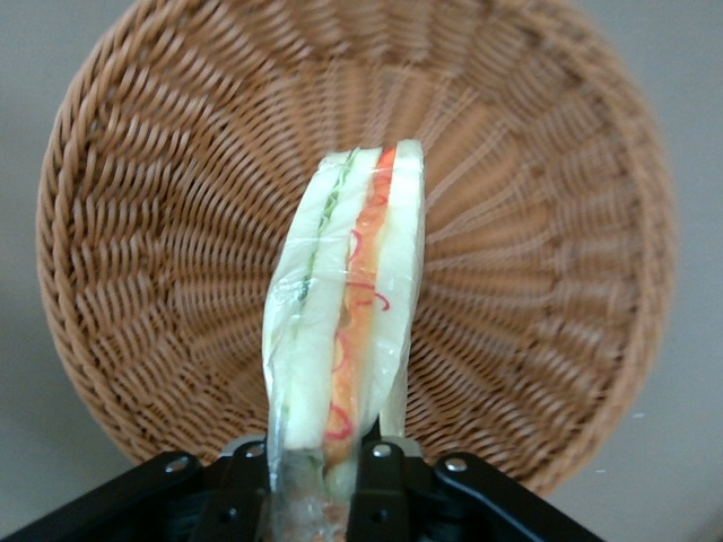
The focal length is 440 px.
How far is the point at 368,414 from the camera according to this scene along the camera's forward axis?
0.134 meters

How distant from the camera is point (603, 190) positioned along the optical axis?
0.649 feet

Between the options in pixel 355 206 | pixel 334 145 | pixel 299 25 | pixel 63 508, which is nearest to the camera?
pixel 63 508

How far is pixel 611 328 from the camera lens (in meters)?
0.206

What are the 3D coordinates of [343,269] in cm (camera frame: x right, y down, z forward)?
(-0.7, -0.3, 14.5)

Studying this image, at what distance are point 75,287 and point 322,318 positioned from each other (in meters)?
0.151

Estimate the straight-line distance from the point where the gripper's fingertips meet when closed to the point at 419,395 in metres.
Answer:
0.101

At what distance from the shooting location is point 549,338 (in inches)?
9.21

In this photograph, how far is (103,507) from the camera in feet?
0.310

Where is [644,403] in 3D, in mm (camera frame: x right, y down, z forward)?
(167, 75, 259)

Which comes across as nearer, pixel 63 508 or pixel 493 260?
pixel 63 508

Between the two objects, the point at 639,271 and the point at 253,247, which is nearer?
the point at 639,271

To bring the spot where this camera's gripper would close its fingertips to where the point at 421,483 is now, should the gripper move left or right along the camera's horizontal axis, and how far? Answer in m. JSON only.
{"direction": "right", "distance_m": 0.026}

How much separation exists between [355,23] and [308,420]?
176 mm

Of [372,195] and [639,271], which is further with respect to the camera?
[639,271]

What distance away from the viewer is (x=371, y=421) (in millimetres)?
133

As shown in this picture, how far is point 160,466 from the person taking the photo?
0.107 m

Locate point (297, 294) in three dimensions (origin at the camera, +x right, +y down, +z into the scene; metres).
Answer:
(-0.022, 0.006, 0.142)

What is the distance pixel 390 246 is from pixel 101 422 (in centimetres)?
18.0

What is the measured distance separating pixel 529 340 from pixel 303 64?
188 millimetres

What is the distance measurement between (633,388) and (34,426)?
36.0 centimetres

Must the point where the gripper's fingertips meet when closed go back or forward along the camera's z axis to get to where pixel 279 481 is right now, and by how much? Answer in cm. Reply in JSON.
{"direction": "back", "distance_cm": 3.9}

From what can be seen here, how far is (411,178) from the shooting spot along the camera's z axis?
0.162 meters

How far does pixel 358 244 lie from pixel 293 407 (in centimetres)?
5.7

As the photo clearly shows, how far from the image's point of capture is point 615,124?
182 mm

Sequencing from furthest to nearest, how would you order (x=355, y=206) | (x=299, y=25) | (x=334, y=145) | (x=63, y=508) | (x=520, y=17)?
(x=334, y=145), (x=299, y=25), (x=520, y=17), (x=355, y=206), (x=63, y=508)

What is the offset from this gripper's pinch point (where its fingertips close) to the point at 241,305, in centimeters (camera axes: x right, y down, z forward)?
(-5.8, -3.6, 8.5)
